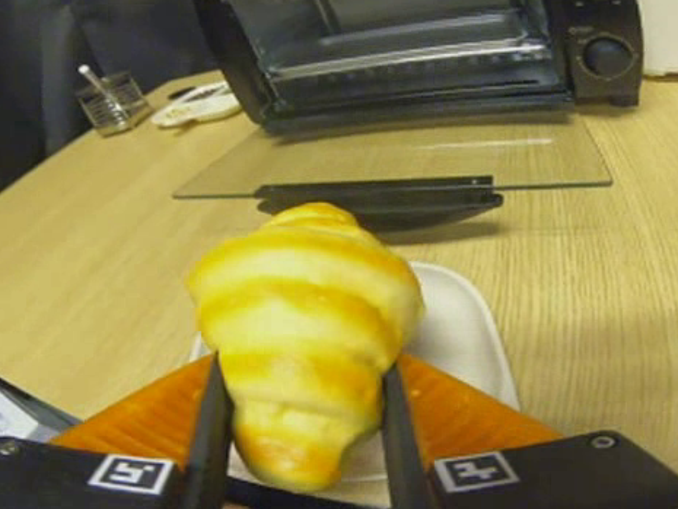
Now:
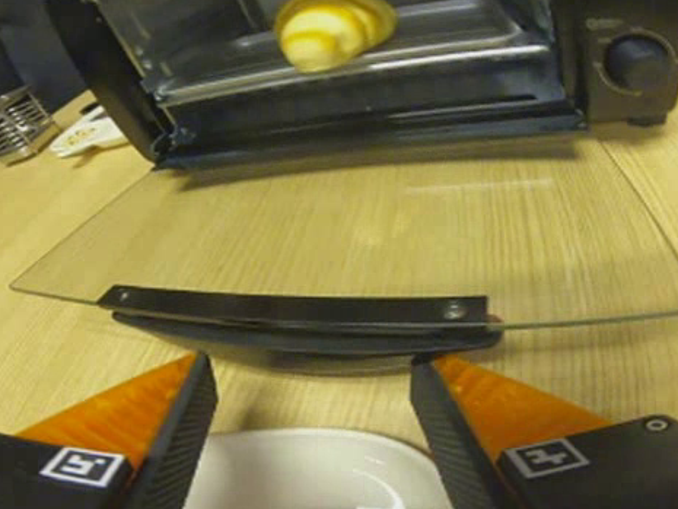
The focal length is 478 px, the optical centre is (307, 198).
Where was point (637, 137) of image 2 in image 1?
[615, 113]
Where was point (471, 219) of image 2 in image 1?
[488, 159]
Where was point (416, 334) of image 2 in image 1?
[452, 196]
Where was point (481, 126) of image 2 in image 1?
[499, 101]
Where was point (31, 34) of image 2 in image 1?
[114, 29]
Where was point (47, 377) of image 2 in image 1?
[171, 265]
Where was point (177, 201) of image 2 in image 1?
[275, 153]
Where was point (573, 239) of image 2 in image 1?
[555, 170]
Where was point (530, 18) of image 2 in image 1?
[537, 27]
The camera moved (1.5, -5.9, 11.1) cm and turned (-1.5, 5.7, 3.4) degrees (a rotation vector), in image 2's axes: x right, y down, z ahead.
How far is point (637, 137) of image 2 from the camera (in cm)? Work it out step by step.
In image 1: (615, 113)
Lens distortion: too large to triangulate
Estimated depth ≈ 23.0 cm
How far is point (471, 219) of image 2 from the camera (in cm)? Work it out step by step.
In image 1: (488, 159)
Lens distortion: too large to triangulate
Estimated depth ≈ 22.4 cm
